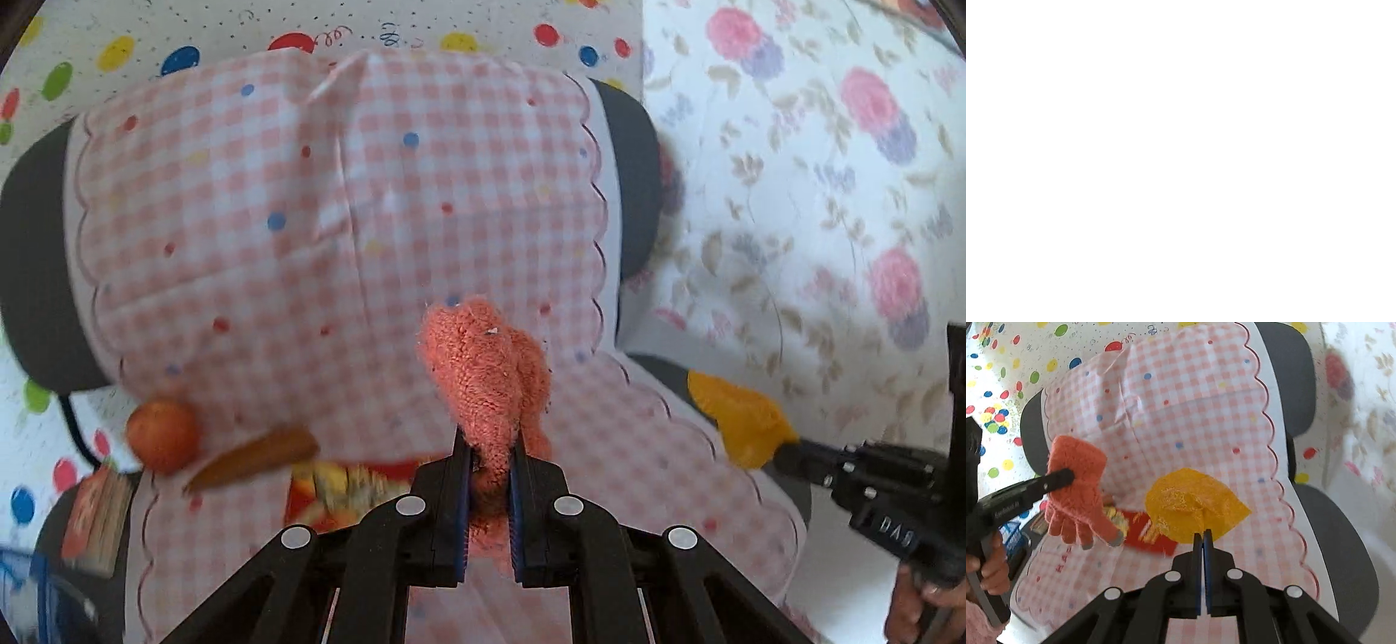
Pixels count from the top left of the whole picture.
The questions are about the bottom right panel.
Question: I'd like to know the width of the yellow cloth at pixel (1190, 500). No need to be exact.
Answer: It measures about 6 centimetres.

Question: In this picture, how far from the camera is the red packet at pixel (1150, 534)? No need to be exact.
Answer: I'd say 30 centimetres.

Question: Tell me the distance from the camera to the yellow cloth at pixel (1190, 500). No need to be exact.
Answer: 13 centimetres, roughly.

